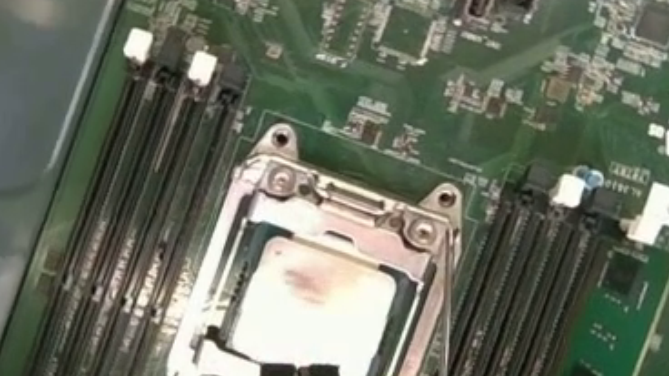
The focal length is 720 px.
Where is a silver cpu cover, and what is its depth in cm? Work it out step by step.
Pixel: (324, 269)
Opposite edges: (200, 265), (429, 343)
Apparent size = sqrt((429 - 200)**2 + (343 - 265)**2) = 242 px
Actual size ~ 7.6 cm
Depth = focal length * actual size / apparent size = 720 * 7.6 / 242 = 22.6 cm
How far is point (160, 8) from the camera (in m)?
0.233
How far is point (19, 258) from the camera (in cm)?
23.0
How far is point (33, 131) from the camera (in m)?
0.203
